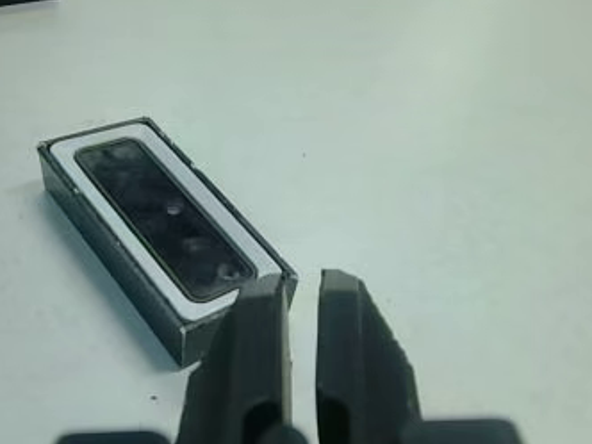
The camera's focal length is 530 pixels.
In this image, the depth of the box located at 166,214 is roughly 198 millimetres.
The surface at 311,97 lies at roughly 319 millimetres from the camera.
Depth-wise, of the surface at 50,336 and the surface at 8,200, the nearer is the surface at 50,336.
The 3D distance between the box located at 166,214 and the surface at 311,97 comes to 150 millimetres.
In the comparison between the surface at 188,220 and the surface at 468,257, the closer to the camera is the surface at 188,220.
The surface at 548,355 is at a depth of 210 millimetres.
